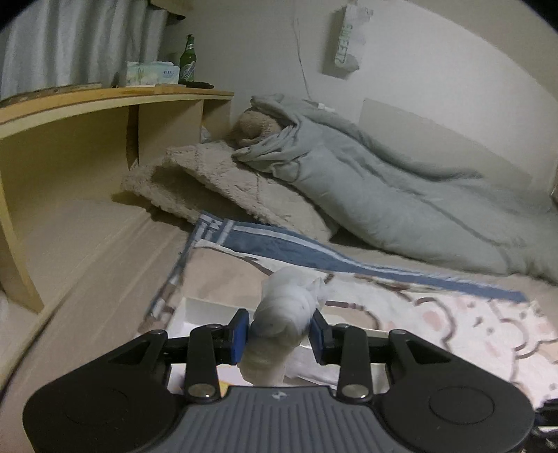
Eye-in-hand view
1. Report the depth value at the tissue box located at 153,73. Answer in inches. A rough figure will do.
Roughly 22 in from the viewpoint.
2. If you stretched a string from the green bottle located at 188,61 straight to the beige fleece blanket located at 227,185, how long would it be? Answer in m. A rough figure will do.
Somewhere around 0.77 m.
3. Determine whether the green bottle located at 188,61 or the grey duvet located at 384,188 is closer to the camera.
The grey duvet is nearer.
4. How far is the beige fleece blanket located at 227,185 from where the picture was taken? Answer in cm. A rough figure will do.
I'd estimate 51 cm.
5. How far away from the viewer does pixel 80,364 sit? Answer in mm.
Its depth is about 249 mm.
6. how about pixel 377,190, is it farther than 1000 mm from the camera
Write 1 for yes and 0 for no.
0
